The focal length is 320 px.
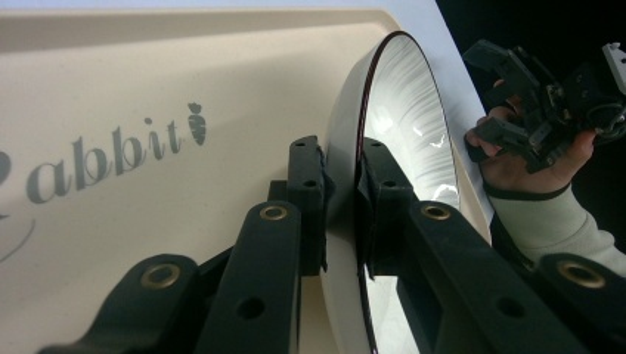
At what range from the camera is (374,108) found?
0.176 metres

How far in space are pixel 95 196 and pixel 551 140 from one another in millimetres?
355

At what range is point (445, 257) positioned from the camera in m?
0.062

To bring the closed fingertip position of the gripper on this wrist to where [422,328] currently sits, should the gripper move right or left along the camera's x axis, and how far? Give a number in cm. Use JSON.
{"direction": "right", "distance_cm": 2.0}

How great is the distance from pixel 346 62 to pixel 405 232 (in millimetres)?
206

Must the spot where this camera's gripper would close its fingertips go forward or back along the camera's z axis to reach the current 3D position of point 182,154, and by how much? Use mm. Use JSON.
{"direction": "forward", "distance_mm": 32}

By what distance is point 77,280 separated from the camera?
10.3cm

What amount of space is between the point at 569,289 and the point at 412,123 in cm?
15.5

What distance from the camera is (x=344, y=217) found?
94 millimetres

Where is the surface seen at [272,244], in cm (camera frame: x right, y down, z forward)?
(-0.8, 1.4, 6.6)

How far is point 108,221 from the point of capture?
11.4 centimetres

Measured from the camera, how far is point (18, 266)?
0.095 meters

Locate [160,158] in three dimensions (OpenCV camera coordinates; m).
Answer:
(-0.063, -0.008, 0.133)

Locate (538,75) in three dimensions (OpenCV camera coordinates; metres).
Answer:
(0.233, -0.105, 0.330)

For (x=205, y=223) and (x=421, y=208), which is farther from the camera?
(x=205, y=223)

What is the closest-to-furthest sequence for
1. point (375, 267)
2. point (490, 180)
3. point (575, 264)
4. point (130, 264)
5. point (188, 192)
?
point (575, 264) → point (375, 267) → point (130, 264) → point (188, 192) → point (490, 180)

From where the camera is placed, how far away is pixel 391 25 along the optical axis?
31.6 cm

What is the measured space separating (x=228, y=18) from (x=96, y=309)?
0.143 meters

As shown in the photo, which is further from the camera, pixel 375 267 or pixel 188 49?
pixel 188 49

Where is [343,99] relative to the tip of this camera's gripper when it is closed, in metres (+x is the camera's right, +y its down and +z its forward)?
(0.007, -0.025, 0.015)

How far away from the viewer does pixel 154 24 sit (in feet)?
0.452

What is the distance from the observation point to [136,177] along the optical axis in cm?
12.4

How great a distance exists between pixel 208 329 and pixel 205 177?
0.105m

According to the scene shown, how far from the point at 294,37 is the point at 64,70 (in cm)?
13.8

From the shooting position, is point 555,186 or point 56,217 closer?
point 56,217

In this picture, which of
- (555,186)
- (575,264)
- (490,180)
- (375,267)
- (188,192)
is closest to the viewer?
(575,264)

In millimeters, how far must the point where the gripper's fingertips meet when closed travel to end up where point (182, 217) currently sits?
68
